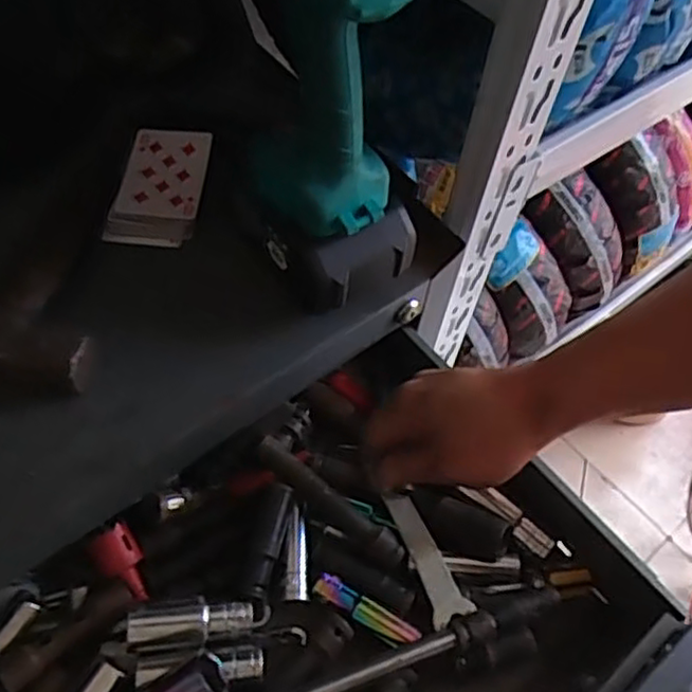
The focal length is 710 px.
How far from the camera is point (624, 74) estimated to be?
0.53 meters

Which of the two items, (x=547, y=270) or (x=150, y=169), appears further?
(x=547, y=270)

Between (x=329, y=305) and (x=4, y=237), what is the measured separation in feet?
0.79

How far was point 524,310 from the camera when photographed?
0.84m

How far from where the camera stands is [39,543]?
1.301 feet

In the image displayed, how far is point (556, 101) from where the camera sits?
18.27 inches

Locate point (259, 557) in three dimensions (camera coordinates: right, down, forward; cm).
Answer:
(-5.8, 14.2, 47.8)

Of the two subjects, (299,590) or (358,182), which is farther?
(299,590)

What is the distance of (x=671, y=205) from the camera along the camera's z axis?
957mm

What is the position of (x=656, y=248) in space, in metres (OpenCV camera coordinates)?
(0.438, -0.138, 1.001)

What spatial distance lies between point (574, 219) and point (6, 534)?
706 millimetres

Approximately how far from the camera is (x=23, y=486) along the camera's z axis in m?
0.40

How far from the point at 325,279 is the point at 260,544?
0.612 feet

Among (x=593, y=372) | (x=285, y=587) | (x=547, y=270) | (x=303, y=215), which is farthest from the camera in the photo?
(x=547, y=270)

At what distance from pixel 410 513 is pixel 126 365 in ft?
0.73

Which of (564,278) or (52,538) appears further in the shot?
(564,278)

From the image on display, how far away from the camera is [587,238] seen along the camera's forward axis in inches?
34.41

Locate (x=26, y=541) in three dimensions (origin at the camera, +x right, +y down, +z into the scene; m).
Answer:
(-0.177, 0.108, 0.394)

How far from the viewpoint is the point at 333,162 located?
40.1cm

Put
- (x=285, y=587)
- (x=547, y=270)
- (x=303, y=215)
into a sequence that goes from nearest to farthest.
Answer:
(x=303, y=215) → (x=285, y=587) → (x=547, y=270)

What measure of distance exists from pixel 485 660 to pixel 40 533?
29.0cm

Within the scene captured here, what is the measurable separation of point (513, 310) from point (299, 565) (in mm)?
457

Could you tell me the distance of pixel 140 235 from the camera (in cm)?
50.0
